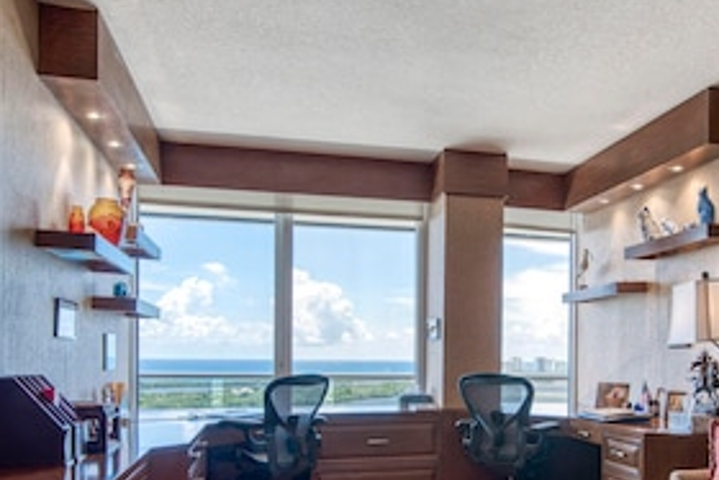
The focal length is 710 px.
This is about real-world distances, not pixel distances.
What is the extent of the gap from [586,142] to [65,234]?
3408 mm

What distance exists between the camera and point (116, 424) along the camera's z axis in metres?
3.29

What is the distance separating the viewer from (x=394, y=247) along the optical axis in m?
5.89

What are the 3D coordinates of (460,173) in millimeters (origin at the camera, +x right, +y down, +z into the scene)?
(754, -455, 5179)

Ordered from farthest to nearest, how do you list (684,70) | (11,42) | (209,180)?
(209,180)
(684,70)
(11,42)

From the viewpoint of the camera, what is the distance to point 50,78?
10.8ft

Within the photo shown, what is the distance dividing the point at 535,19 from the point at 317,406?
7.85 feet

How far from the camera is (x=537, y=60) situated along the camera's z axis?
12.0 ft

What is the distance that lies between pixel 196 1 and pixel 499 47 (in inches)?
54.2

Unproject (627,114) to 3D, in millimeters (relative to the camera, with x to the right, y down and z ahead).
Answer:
(1652, -751, 4330)

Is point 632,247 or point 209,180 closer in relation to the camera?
point 632,247

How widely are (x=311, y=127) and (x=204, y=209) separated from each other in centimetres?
130

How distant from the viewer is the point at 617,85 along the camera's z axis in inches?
154

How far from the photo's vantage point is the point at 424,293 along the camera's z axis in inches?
228

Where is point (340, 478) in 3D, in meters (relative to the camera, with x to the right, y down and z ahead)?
(-0.12, 1.63, 4.68)

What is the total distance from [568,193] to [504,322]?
3.77 ft

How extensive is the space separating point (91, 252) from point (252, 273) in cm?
260

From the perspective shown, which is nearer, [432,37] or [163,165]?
[432,37]

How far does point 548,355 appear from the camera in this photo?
5972mm

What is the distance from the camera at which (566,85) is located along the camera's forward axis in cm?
397

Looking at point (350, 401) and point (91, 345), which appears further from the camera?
point (350, 401)

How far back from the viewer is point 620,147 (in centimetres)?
480

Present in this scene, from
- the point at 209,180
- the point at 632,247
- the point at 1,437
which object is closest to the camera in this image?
the point at 1,437
